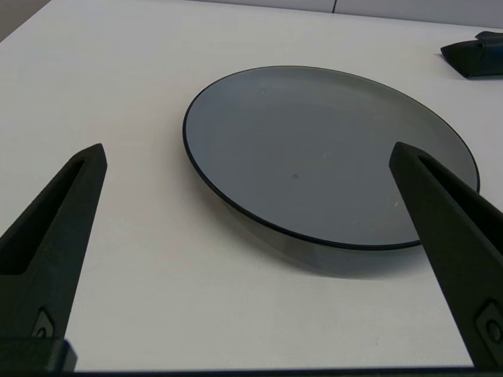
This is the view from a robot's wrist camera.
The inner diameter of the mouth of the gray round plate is 0.21 m.
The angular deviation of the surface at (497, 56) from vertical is 19°.
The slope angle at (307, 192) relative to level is 0°.
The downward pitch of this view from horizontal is 44°.
